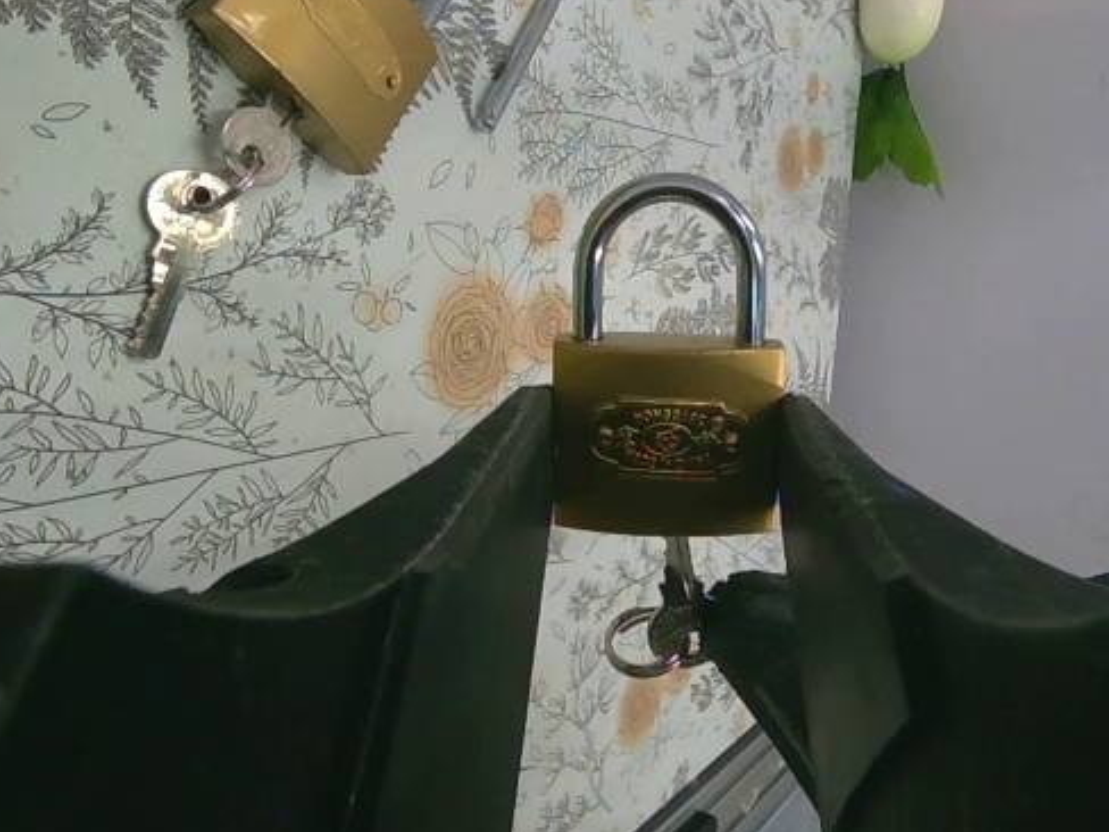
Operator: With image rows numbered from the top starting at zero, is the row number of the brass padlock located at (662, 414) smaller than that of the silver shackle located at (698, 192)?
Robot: No
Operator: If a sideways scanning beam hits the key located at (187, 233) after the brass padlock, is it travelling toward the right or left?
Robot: Left
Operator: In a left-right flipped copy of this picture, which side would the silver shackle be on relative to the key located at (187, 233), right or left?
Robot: Left
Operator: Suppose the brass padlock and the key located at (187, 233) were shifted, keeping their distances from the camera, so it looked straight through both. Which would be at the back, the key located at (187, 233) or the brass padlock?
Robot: The key
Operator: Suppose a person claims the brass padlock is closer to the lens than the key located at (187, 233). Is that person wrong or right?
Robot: Right
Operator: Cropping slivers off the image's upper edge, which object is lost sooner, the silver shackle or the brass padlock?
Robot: The silver shackle
